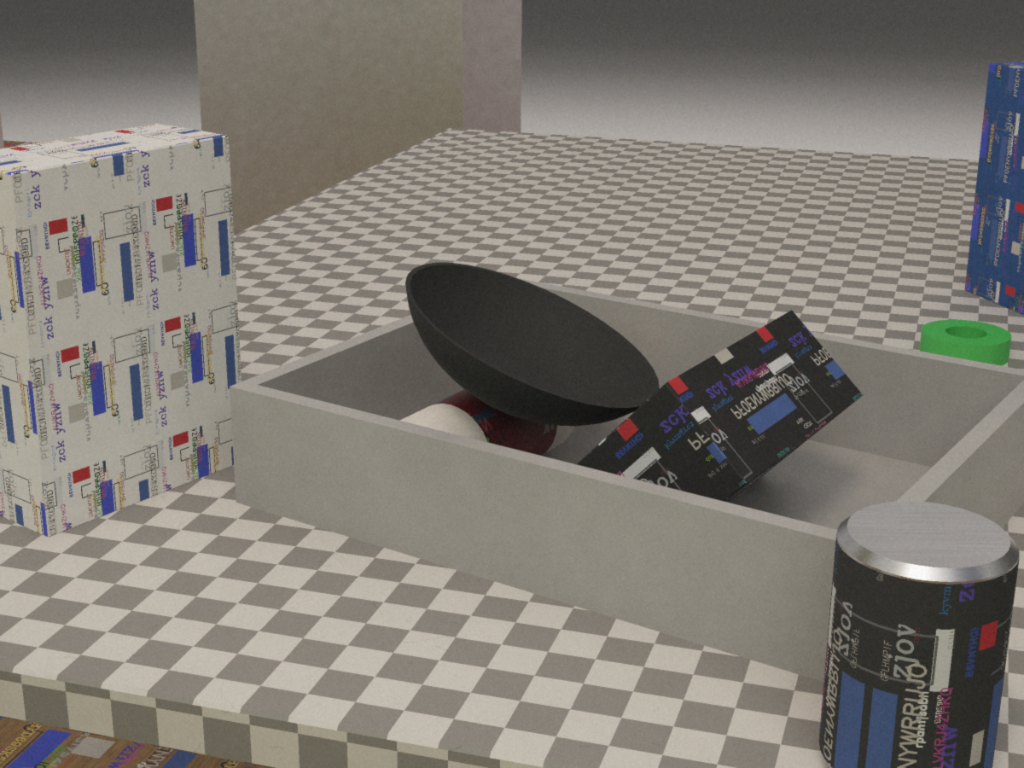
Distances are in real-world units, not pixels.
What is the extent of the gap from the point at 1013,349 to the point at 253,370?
0.60 meters

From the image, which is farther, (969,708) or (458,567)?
(458,567)

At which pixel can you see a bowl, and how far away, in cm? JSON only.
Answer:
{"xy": [526, 346], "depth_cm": 98.6}

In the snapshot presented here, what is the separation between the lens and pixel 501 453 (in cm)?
81.2

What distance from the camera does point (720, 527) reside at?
0.75 meters

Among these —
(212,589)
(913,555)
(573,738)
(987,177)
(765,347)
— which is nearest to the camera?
(913,555)

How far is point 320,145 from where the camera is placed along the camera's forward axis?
8.032 ft

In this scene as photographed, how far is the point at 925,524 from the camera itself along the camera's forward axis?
64.6cm

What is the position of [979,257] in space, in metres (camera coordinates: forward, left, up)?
(1.370, -0.418, 0.113)

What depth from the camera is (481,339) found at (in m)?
0.97

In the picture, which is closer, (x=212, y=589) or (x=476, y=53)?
(x=212, y=589)

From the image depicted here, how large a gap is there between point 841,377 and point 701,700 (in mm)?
269

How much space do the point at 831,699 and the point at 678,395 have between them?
0.20 meters

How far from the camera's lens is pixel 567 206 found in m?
1.71

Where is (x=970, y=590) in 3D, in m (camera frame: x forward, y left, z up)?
(0.607, -0.182, -0.082)

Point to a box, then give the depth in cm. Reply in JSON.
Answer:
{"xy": [114, 321], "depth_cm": 88.9}

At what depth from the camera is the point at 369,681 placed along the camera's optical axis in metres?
0.73

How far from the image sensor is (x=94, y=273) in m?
0.87

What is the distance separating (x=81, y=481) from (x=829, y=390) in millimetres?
440
